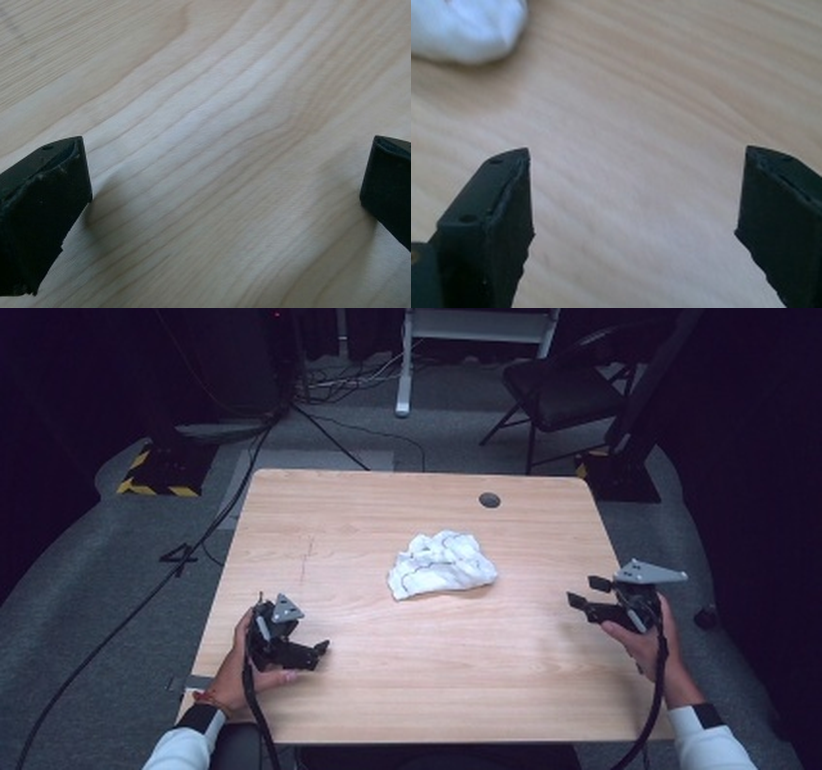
From where this photo was taken, how far away is pixel [581, 223]? Tell me briefly.
Somewhere near 19 cm.
depth of pixel [613, 268]
Tell me briefly.
It's about 18 cm away.
how far is pixel [613, 268] from pixel [521, 10] in real life
Tell me briefly.
It's about 16 cm.
Which has more distance from the camera: pixel [521, 10] or pixel [477, 288]? Tell me briefly.
Probably pixel [521, 10].
What's the distance from my viewpoint to pixel [460, 148]? Tell me briefly.
21 cm from the camera.
How far away from the viewer does pixel [549, 161] sit? Tell me briefly.
Pixel [549, 161] sits about 20 cm away.
Between pixel [477, 288] and pixel [549, 161], how far is it? Tell me briefly.
About 14 cm, straight-line.
Report the point-to-point distance between pixel [581, 223] and pixel [460, 148]. Tell me briefly.
Approximately 8 cm.
